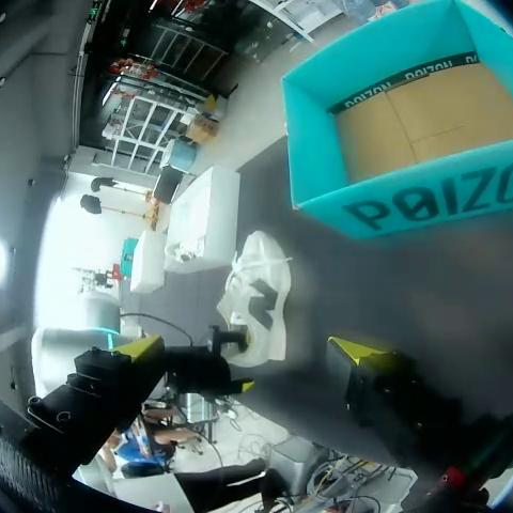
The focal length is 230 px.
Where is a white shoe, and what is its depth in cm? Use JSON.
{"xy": [258, 292], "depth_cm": 42.3}
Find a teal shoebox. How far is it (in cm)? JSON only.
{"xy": [425, 206], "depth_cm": 19.5}
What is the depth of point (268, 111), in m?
1.989
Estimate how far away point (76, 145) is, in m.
3.550
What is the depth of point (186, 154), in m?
3.395
